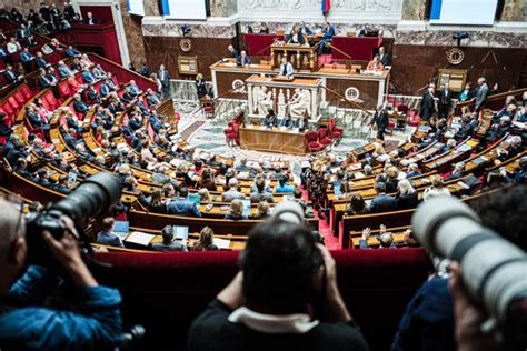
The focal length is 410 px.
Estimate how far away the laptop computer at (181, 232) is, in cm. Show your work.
Edges: (173, 232), (188, 232)
Physical size ~ 19.7 cm
Apparent size = 188 - 173 = 15 px
Distance = focal length * physical size / apparent size = 410 * 19.7 / 15 = 538.5 cm
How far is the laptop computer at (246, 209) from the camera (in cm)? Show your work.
Edges: (245, 199), (247, 216)
Physical size ~ 26.6 cm
Apparent size = sqrt((247 - 245)**2 + (216 - 199)**2) = 17 px
Distance = focal length * physical size / apparent size = 410 * 26.6 / 17 = 641.5 cm
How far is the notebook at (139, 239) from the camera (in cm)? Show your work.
Edges: (127, 235), (151, 241)
Physical size ~ 31.2 cm
Apparent size = sqrt((151 - 127)**2 + (241 - 235)**2) = 25 px
Distance = focal length * physical size / apparent size = 410 * 31.2 / 25 = 511.7 cm
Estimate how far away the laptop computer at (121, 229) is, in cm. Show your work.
Edges: (122, 220), (122, 239)
Physical size ~ 24.6 cm
Apparent size = 239 - 220 = 19 px
Distance = focal length * physical size / apparent size = 410 * 24.6 / 19 = 530.8 cm
